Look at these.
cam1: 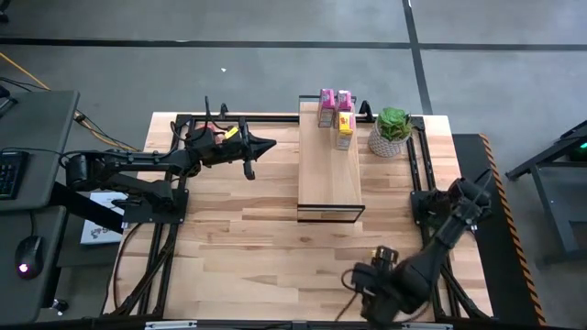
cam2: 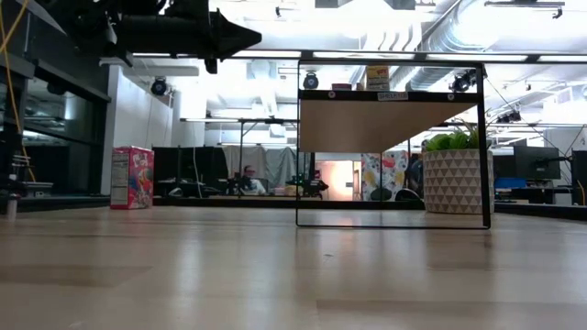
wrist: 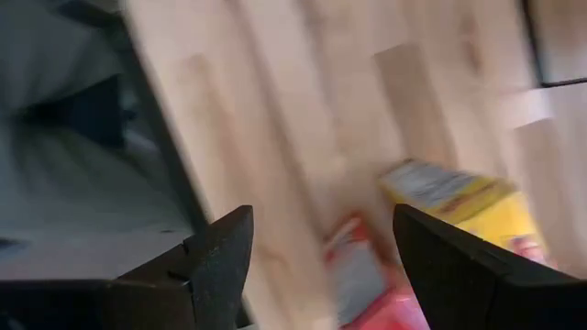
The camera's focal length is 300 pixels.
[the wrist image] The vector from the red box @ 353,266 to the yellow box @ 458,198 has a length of 3.1 in.
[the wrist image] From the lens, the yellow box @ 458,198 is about 6.2 in away.
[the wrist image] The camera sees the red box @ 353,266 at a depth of 7.7 in.
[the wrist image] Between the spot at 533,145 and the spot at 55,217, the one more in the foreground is the spot at 533,145.
